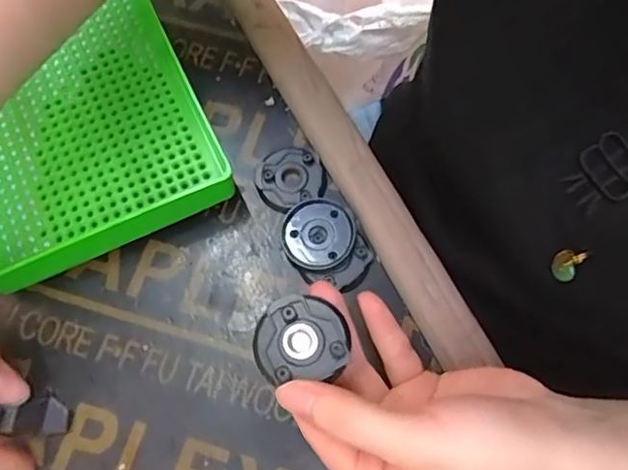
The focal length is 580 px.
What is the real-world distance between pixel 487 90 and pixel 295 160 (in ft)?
0.413

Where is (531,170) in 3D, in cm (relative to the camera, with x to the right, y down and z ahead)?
(10.4, -3.1, 27.4)

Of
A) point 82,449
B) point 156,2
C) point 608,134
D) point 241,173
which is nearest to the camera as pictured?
point 608,134

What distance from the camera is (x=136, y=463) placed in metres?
0.302

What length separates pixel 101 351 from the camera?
1.052 feet

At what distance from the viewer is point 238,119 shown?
367mm

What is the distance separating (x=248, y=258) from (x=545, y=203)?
0.164 meters

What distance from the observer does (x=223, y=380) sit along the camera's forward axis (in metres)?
0.316

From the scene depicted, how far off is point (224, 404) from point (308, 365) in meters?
0.087

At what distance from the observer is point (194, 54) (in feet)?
1.255

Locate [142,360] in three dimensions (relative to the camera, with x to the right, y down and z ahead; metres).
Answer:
(-0.094, 0.069, 0.319)

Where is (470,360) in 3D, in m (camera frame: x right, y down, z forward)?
(0.084, 0.068, 0.310)

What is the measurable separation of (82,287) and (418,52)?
45.9 cm

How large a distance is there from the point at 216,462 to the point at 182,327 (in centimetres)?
7.5

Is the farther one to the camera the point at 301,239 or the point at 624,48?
the point at 301,239

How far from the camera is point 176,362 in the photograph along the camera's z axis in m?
0.319

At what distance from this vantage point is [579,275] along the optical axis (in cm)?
27.1

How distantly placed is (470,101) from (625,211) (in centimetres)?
8.6

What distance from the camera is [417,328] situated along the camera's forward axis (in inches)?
12.76

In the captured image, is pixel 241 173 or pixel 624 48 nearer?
pixel 624 48

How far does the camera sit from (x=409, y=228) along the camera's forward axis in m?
0.330

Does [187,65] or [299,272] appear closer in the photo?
[299,272]

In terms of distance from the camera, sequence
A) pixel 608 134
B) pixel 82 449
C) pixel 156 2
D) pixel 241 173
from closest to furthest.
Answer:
pixel 608 134 < pixel 82 449 < pixel 241 173 < pixel 156 2
